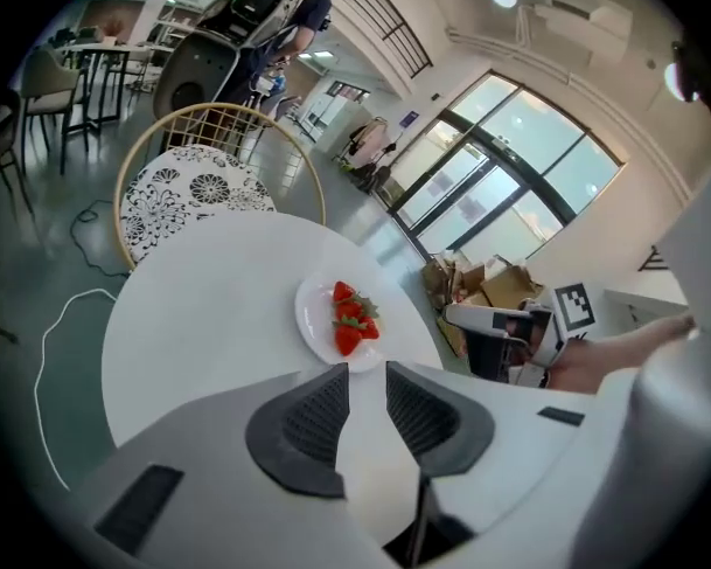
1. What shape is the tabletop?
Round
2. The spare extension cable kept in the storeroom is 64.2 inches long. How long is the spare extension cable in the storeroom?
64.2 inches
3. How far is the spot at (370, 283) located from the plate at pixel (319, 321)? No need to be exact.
roughly 0.2 m
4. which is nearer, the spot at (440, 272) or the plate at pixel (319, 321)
the plate at pixel (319, 321)
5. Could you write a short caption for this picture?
A robot gripper reaches toward a small plate of strawberries on a white table.
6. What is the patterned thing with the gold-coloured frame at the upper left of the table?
A chair
